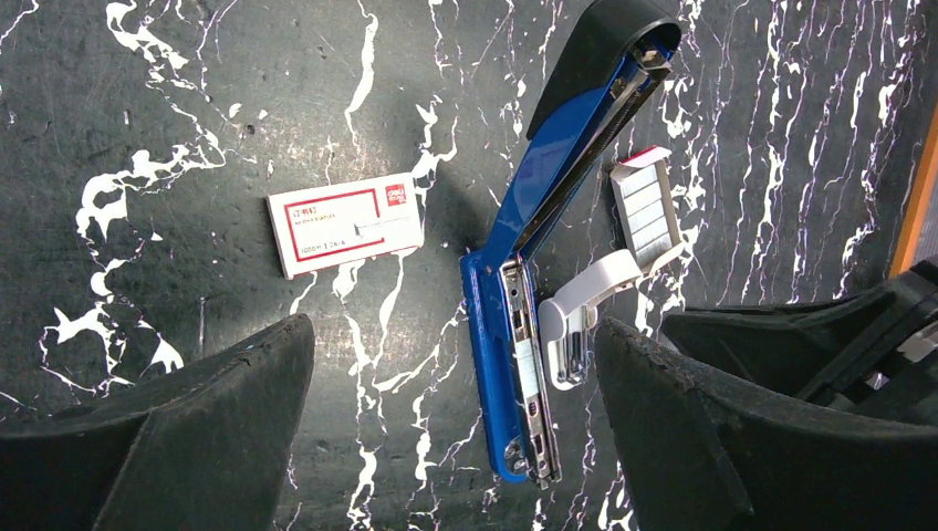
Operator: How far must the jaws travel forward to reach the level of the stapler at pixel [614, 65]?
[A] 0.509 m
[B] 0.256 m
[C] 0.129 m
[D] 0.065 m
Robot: D
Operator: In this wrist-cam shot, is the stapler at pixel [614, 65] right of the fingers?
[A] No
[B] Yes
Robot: B
